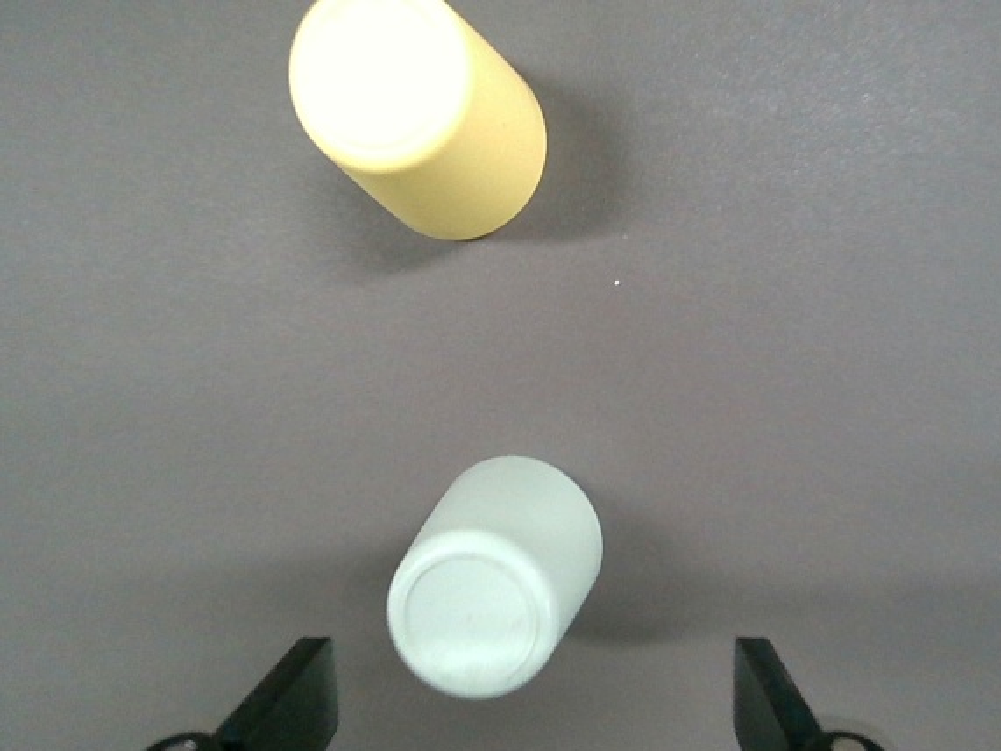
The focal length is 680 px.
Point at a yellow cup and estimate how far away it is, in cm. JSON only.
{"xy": [414, 106], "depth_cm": 19.6}
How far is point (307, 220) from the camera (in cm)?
28.7
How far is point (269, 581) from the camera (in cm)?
30.9
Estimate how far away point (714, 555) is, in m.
0.29
